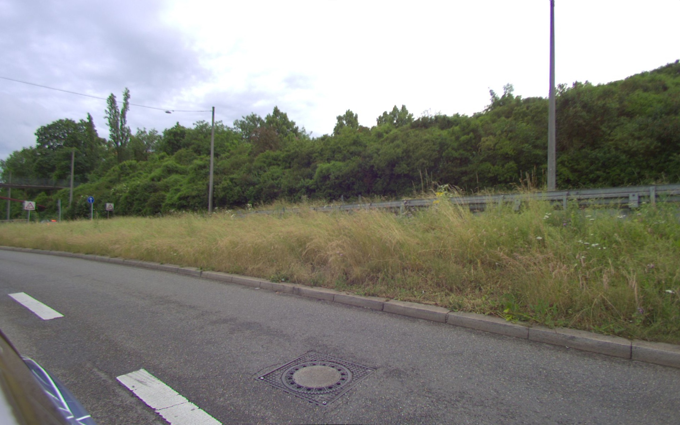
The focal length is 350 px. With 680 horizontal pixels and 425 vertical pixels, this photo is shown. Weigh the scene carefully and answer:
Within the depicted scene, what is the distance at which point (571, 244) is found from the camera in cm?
521

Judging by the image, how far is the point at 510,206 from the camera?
24.0 feet

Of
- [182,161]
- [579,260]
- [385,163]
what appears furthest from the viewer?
[182,161]

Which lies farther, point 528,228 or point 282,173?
point 282,173

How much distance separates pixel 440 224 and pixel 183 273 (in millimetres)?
6538

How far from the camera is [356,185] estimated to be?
28.6 meters

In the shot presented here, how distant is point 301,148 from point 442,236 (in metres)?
32.3

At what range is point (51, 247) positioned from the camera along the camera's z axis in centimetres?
1617

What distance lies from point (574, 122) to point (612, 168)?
2961 mm

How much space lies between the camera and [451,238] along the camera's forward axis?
6453mm

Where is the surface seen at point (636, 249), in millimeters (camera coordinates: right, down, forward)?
(4369, 544, 5120)

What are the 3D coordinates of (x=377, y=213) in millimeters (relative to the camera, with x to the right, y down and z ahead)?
(1052, 45, 8672)

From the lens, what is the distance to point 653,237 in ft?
16.9

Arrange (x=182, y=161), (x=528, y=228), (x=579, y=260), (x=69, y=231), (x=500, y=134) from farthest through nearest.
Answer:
1. (x=182, y=161)
2. (x=500, y=134)
3. (x=69, y=231)
4. (x=528, y=228)
5. (x=579, y=260)

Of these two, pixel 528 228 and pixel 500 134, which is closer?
pixel 528 228

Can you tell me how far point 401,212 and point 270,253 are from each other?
12.2 ft

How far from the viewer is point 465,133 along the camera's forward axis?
79.9 feet

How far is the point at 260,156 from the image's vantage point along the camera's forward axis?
37.2 metres

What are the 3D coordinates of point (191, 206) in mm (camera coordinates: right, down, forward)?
(-16224, -540, 39875)

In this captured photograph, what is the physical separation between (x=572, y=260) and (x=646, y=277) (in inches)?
36.8

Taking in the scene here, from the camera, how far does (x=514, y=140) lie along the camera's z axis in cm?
2174

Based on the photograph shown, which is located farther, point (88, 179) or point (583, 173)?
point (88, 179)

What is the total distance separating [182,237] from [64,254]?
710cm
